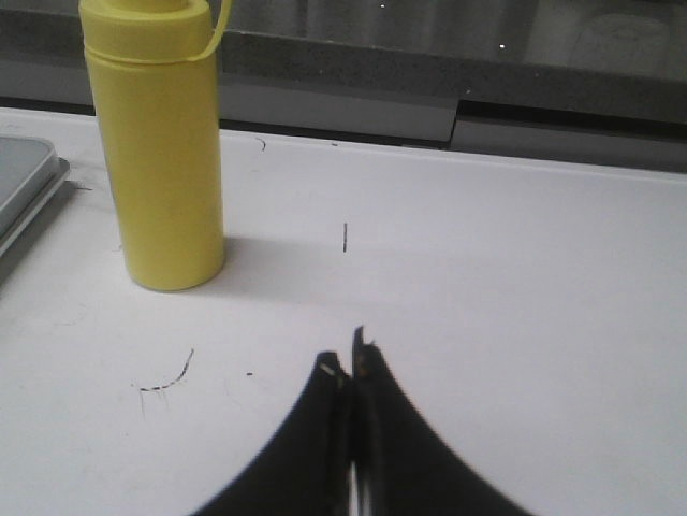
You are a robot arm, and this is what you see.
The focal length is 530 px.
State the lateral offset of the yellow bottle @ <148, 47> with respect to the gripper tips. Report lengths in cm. 9.1 centimeters to the left
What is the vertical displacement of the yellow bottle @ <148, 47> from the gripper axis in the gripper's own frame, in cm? 7.0 centimeters up
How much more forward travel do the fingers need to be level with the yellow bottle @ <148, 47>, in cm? Around 15.9 centimeters
